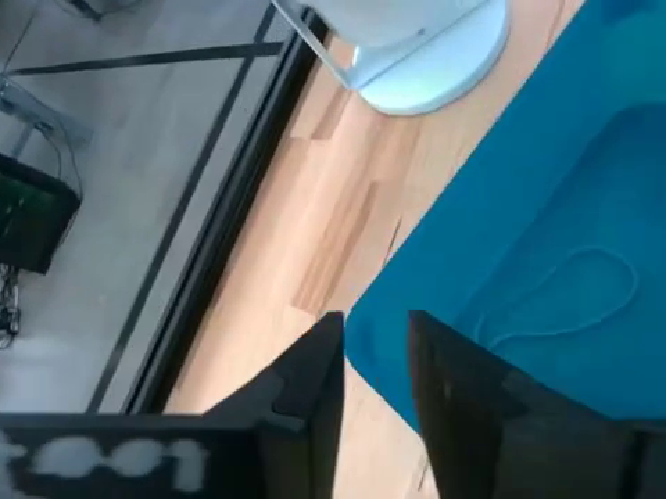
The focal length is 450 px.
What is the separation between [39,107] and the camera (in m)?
2.607

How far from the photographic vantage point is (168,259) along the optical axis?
185.3 cm

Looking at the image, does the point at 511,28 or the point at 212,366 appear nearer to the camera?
the point at 511,28

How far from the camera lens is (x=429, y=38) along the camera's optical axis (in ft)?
0.909

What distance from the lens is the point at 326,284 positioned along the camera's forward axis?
0.905 ft

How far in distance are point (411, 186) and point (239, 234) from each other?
0.138 meters

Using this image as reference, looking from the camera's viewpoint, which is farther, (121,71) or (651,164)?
(121,71)

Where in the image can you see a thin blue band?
(568, 298)

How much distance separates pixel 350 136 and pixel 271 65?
1.763 metres

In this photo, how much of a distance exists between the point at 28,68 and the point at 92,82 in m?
1.314

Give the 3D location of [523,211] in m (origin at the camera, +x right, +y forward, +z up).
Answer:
(0.090, 0.210, 0.018)

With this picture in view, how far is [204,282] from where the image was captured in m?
0.326

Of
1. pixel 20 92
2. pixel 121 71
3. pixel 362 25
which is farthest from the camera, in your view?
pixel 121 71

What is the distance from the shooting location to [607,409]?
0.572ft

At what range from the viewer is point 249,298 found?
307mm

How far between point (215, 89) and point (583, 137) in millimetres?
2102

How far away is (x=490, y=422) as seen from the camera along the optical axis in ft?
0.203

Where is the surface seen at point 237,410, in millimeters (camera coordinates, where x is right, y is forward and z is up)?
(-13, 61, -22)
